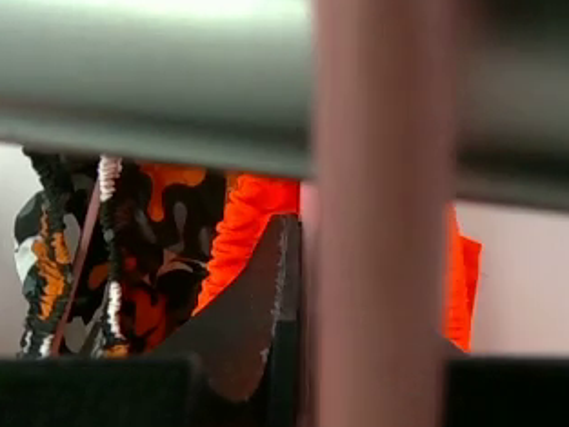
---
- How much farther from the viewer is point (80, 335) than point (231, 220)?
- Just about 4.4 cm.
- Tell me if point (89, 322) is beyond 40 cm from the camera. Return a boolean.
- false
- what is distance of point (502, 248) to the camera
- It's about 55.7 cm away.
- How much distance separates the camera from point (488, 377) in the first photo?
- Around 3.6 cm.
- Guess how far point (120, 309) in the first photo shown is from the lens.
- That's 24.2 cm.
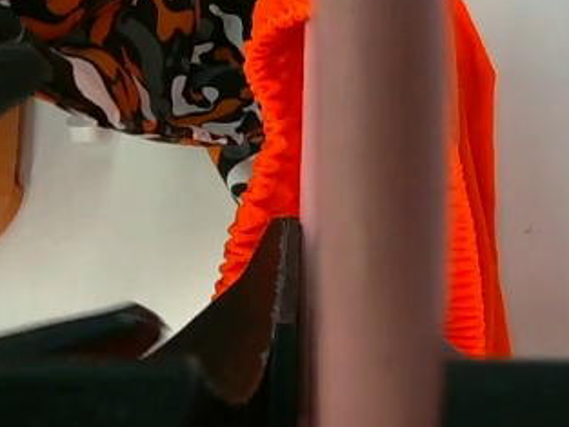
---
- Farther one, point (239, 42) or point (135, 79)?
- Point (239, 42) is further away.
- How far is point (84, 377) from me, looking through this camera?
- I'd estimate 3.5 cm.
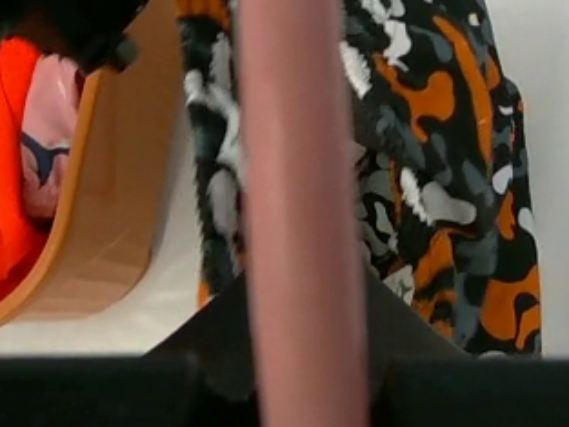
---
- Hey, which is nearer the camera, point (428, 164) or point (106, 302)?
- Point (428, 164) is closer.
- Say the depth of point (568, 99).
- 51.4 cm or so.
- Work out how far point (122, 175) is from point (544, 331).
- Around 30.5 cm.
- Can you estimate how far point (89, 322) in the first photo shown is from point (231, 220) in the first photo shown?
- About 7.6 cm.
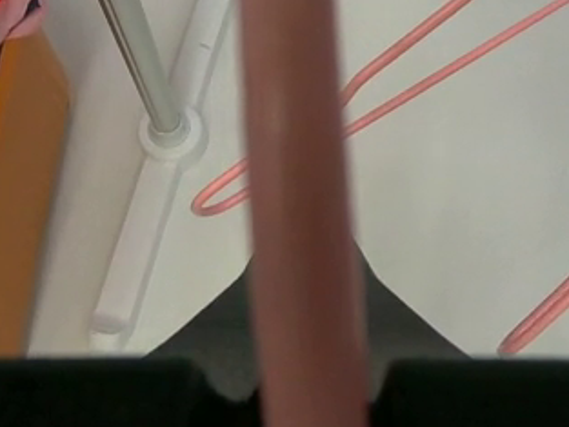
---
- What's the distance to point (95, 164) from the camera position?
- Approximately 63.5 cm.
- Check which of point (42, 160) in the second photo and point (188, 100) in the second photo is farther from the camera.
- Point (42, 160) in the second photo, I'd say.
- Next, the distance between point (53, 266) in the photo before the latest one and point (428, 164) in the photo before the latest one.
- That's roughly 25.2 cm.
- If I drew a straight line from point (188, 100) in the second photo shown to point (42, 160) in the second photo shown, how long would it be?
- My estimate is 17.6 cm.
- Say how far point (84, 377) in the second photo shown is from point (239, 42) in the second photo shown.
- Looks like 55.0 cm.
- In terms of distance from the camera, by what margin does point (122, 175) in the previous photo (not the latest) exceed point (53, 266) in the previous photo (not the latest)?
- 6.7 cm more distance.
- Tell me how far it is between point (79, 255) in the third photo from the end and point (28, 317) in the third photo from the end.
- It comes to 6.3 cm.
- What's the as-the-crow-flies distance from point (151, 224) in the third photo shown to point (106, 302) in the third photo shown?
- roughly 6.6 cm
